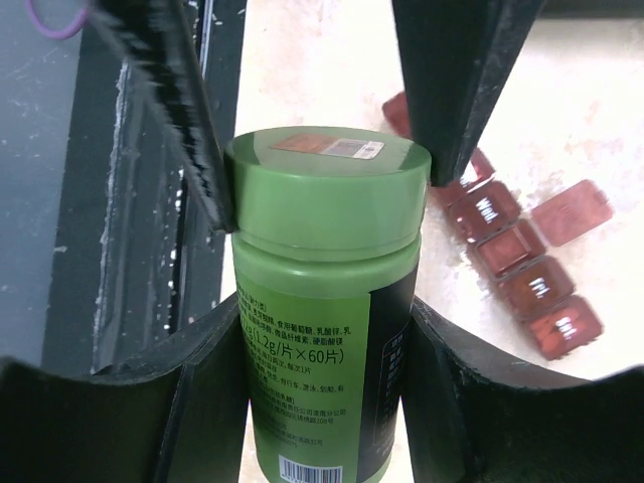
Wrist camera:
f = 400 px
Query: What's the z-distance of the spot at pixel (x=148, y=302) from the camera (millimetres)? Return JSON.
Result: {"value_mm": 316}
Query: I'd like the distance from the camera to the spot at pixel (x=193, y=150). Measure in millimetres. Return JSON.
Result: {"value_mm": 67}
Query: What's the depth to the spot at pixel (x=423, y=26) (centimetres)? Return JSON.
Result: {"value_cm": 8.5}
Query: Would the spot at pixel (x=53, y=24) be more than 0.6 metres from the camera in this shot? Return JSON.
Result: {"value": false}
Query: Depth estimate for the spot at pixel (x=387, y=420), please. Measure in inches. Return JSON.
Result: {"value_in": 4.6}
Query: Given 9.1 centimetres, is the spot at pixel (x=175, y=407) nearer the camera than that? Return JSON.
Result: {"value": true}
